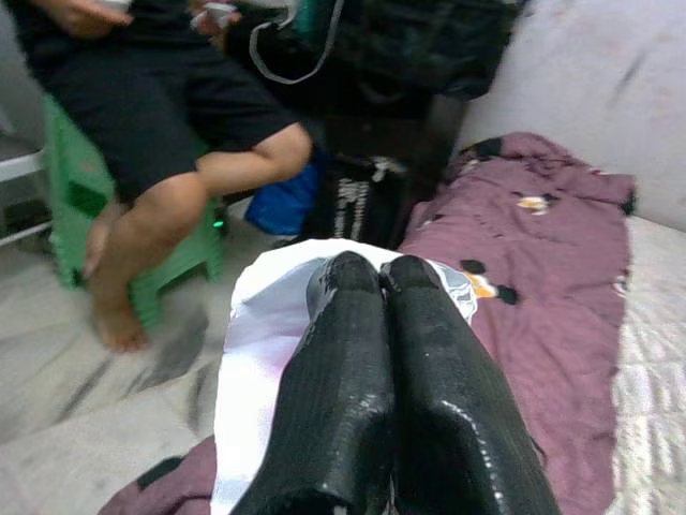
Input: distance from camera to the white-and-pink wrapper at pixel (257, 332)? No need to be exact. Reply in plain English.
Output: 112 millimetres or so.
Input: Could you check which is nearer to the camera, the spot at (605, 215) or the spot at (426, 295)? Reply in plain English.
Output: That would be the spot at (426, 295).
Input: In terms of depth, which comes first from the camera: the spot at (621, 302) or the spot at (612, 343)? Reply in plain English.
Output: The spot at (612, 343), it seems.
